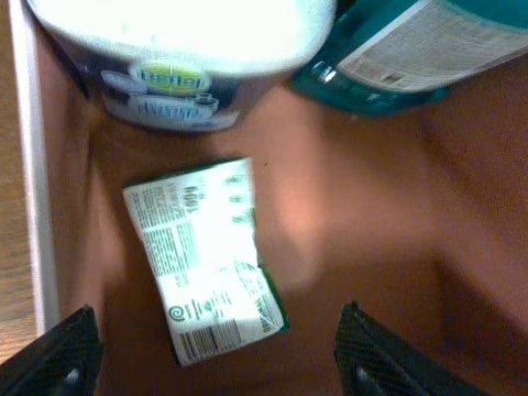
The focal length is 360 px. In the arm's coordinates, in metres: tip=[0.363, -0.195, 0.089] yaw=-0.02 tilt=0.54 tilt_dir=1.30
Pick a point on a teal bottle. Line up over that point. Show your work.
Teal bottle: pixel (407, 45)
Going straight down, the gripper lands at: (197, 286)
Offset right in the image: about 0.070 m
Offset up in the image: about 0.092 m
Image right, in the arm's axes = (cos(yaw), sin(yaw)) = (cos(-0.02), sin(-0.02)) = (1.000, -0.020)
Image up, in the arm's axes = (-sin(yaw), cos(yaw)) = (0.020, 1.000)
Move = offset right * image right + offset up * image up = 0.070 * (1.000, -0.020) + 0.092 * (0.020, 1.000) = (0.072, 0.091) m
New position = tip + move = (0.363, -0.195) + (0.072, 0.091) = (0.435, -0.104) m
Length of the move = sqrt(0.072^2 + 0.091^2) = 0.116 m
Lined up already (within 0.02 m)? 0.116 >= 0.02, so no
